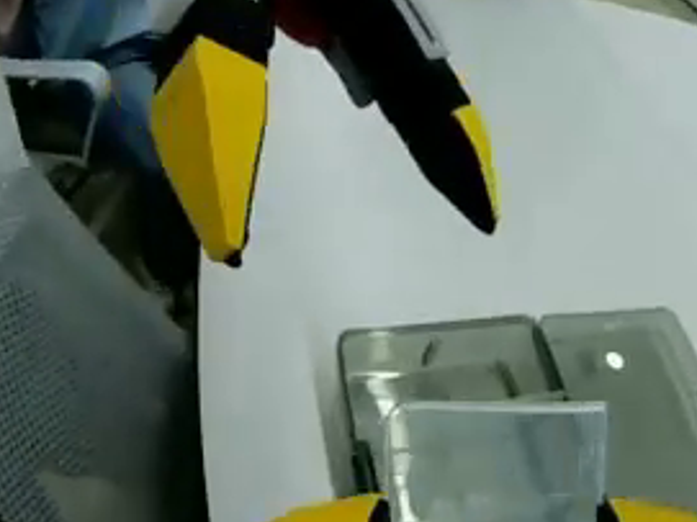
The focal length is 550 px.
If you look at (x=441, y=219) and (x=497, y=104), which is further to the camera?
(x=497, y=104)

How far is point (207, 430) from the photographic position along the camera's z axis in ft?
0.952

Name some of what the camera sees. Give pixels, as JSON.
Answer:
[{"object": "clear divider", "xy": [492, 489]}]

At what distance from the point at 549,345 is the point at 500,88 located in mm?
337

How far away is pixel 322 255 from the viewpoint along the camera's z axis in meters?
0.376

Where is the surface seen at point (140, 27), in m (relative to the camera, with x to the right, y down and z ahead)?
(-0.417, -0.426, 0.914)

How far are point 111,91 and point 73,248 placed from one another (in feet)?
2.520

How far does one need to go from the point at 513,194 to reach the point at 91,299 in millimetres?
329

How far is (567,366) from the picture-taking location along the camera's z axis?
0.979 feet

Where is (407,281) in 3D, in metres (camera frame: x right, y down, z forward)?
(0.040, 0.014, 0.366)

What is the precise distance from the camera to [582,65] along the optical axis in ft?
1.967

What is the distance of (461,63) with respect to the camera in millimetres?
561

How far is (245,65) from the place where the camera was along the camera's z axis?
0.423ft

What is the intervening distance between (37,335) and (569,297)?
0.337m

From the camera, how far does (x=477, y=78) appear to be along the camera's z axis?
1.779ft

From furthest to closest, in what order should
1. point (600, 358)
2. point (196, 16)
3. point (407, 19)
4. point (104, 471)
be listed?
point (600, 358), point (104, 471), point (407, 19), point (196, 16)

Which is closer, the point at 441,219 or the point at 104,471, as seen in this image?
the point at 104,471

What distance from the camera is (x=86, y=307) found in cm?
24.5
